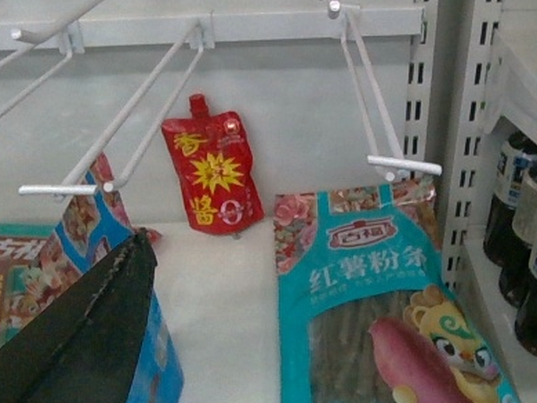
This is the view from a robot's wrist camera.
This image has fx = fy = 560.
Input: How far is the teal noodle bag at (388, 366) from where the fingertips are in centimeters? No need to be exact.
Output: 40
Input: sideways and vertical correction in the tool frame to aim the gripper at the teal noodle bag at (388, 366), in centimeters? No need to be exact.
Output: right 4, down 33
